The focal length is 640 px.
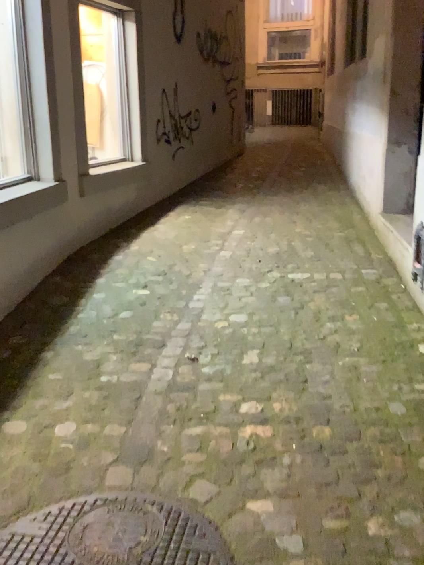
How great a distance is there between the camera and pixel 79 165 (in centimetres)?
414

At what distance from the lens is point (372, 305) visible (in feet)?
10.6

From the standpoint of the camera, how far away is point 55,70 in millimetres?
3790

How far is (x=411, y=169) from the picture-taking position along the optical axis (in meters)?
4.07

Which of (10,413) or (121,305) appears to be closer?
(10,413)

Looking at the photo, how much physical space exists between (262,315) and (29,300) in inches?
49.8

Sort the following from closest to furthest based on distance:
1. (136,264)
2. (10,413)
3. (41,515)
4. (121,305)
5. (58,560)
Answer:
(58,560), (41,515), (10,413), (121,305), (136,264)

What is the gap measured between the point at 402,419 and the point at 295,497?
0.58 metres

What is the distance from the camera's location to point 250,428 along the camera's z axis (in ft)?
7.44

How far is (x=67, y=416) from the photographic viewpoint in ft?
7.81

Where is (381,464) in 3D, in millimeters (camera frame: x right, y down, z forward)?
(545, 583, 2057)

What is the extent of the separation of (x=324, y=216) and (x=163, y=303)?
2009mm

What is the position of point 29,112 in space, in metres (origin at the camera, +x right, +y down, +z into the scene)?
(-1.12, -1.05, 3.89)

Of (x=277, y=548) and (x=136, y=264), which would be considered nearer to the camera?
(x=277, y=548)

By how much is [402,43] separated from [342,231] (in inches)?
52.2

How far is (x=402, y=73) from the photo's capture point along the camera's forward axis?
4166 millimetres

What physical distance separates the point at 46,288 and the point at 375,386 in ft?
6.48

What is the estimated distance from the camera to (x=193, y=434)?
7.39 feet

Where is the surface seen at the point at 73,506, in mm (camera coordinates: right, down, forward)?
(-408, 662, 1931)

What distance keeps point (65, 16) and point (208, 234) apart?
5.59 ft

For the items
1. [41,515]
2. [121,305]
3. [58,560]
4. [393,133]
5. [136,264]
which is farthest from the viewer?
[393,133]

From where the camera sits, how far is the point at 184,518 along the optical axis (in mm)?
1866

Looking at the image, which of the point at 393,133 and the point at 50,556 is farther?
the point at 393,133
